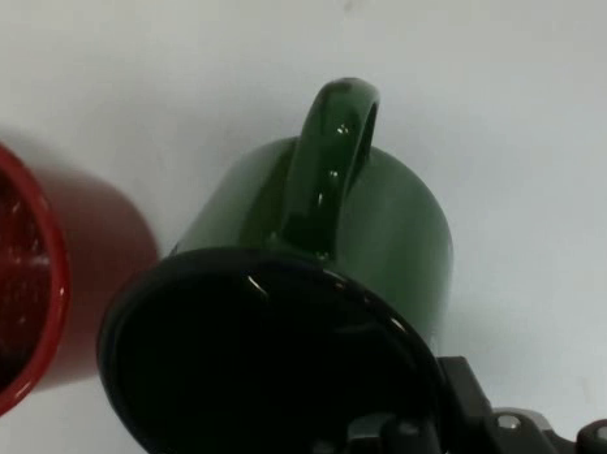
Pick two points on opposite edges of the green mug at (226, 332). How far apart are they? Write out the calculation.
Physical size ≈ 10.2 cm
Edge pixels: (109, 396), (443, 215)
Size in pixels = √((443 − 109)² + (396 − 215)²) = 380 px
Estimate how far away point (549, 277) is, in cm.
28.7
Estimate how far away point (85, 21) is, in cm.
31.7
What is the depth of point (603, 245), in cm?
28.3
